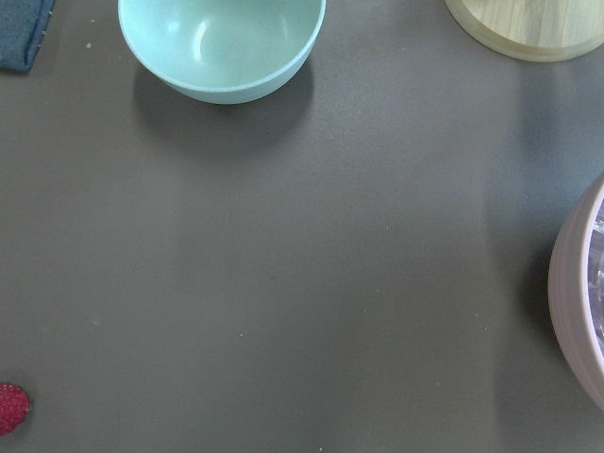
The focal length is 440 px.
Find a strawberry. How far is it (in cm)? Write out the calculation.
Position in the image: (15, 405)
Edges: (15, 385), (15, 428)
Size in pixels = 428 - 385 = 43 px
Actual size: about 2.6 cm
Depth = focal length * actual size / size in pixels = 440 * 2.6 / 43 = 26.6 cm
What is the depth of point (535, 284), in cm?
30.0
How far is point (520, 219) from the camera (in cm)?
30.9
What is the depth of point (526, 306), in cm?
29.7
